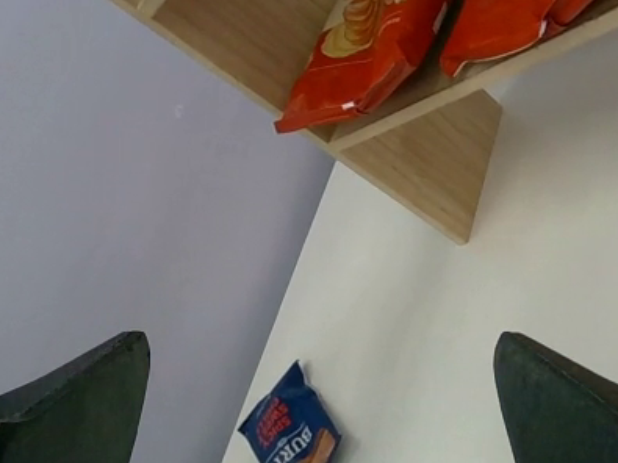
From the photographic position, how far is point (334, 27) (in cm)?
58.3

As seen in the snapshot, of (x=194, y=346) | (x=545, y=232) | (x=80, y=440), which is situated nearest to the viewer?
(x=80, y=440)

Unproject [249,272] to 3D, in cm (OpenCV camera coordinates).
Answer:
(-9.9, 7.0, 103.1)

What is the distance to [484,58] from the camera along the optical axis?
43.7 centimetres

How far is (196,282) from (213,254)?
0.055 meters

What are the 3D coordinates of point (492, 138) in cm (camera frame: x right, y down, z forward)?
(22.8, -11.5, 76.2)

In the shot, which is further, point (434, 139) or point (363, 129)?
point (434, 139)

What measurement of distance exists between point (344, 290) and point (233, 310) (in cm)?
22.5

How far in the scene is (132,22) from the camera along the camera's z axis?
0.976 meters

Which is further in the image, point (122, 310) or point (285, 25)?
point (122, 310)

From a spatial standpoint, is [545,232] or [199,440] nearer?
[545,232]

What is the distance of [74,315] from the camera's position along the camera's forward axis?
87.0 centimetres

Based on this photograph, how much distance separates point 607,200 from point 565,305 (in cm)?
11.1

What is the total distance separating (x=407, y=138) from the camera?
2.221 ft

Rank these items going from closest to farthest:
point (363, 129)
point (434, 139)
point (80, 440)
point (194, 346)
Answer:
point (80, 440), point (363, 129), point (434, 139), point (194, 346)

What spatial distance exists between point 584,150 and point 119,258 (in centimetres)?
64.6

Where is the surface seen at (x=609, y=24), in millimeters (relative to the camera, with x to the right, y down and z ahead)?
(186, -128, 380)

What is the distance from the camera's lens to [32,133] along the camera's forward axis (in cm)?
87.3

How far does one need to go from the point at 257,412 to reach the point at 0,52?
60.9 cm

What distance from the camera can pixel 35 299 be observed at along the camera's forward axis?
33.28 inches

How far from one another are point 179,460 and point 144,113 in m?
0.538

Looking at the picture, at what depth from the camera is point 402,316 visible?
73.9 cm

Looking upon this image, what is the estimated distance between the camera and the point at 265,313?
3.407 feet
